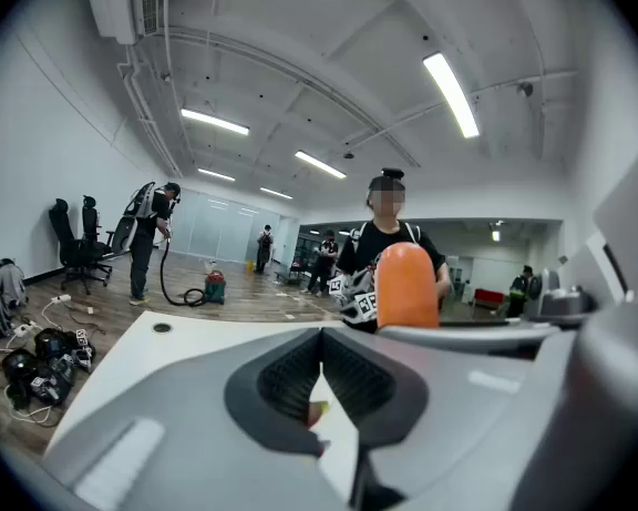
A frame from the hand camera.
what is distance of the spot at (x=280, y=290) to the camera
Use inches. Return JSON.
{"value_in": 129.5}

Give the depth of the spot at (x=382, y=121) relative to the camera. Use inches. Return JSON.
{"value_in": 77.9}

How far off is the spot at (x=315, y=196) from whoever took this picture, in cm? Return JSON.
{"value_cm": 514.0}

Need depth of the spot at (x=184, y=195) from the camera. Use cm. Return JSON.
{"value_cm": 364.2}

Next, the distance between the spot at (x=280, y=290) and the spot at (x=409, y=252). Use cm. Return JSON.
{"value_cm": 335.5}

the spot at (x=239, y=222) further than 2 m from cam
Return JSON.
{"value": true}

